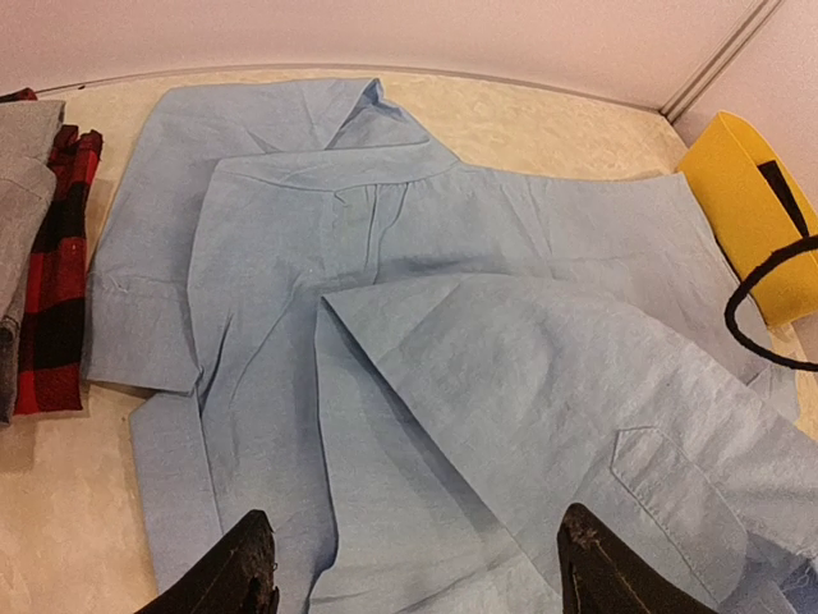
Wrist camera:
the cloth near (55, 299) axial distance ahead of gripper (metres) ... 0.12
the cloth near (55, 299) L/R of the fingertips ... left
